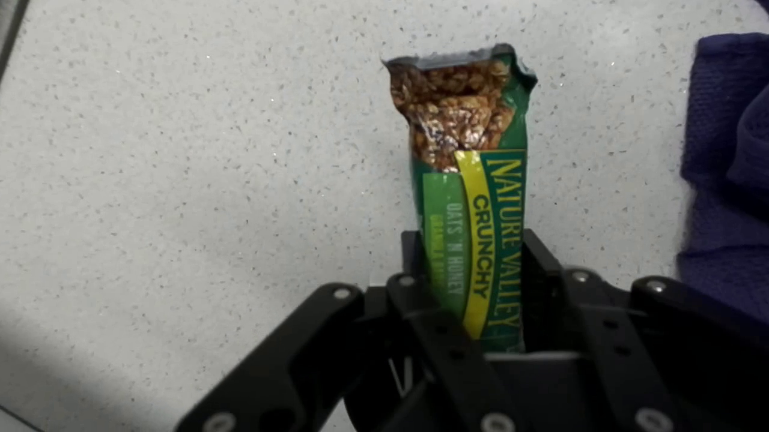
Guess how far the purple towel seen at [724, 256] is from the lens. 24.6 centimetres.
